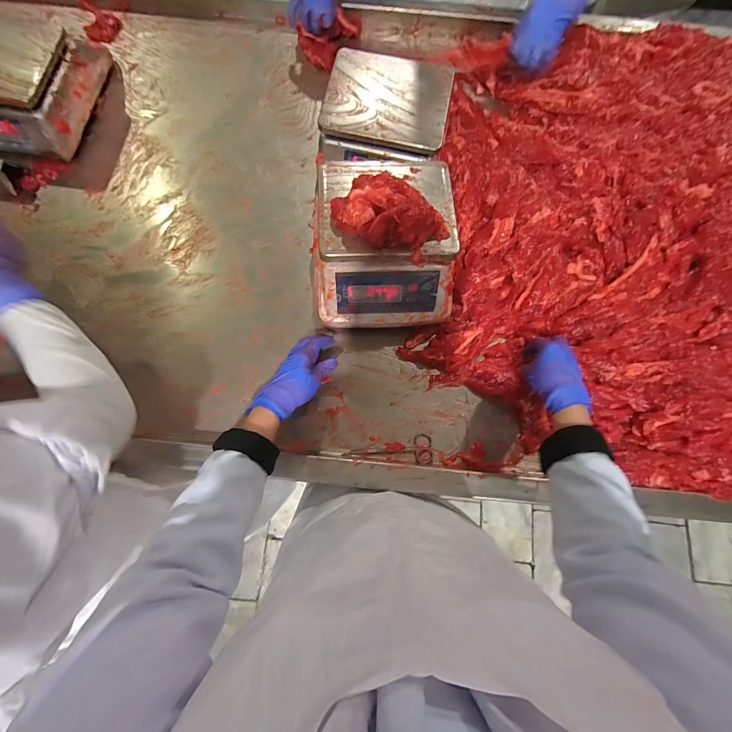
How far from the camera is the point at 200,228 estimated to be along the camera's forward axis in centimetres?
66.7

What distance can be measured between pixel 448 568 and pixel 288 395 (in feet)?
0.934

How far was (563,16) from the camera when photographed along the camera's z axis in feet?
1.967

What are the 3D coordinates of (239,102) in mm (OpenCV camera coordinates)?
(-277, -576, 741)

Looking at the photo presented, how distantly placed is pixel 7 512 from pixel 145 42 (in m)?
0.998

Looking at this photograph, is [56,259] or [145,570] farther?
[56,259]

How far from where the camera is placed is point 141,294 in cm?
63.5

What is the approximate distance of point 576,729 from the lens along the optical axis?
0.457ft

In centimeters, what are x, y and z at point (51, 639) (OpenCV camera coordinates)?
(-28.0, 24.3, 30.1)

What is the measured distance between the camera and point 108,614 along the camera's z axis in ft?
0.846

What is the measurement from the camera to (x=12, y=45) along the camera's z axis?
0.616 m

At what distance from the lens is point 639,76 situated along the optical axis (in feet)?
2.288

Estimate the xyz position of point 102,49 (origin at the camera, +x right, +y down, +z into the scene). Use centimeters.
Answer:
(-55.0, -66.2, 70.8)

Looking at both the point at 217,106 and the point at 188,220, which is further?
the point at 217,106

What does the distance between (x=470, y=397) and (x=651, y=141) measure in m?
0.558

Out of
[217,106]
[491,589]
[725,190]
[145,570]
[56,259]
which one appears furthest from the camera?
[217,106]

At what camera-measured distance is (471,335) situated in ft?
1.980

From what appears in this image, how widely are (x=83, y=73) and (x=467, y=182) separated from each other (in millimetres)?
794

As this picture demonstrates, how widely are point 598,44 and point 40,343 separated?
1.097m

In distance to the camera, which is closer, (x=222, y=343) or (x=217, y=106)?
(x=222, y=343)

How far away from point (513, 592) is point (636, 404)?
483 millimetres

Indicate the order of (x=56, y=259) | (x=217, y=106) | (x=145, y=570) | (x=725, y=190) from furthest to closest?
(x=217, y=106)
(x=56, y=259)
(x=725, y=190)
(x=145, y=570)

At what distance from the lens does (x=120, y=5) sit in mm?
766
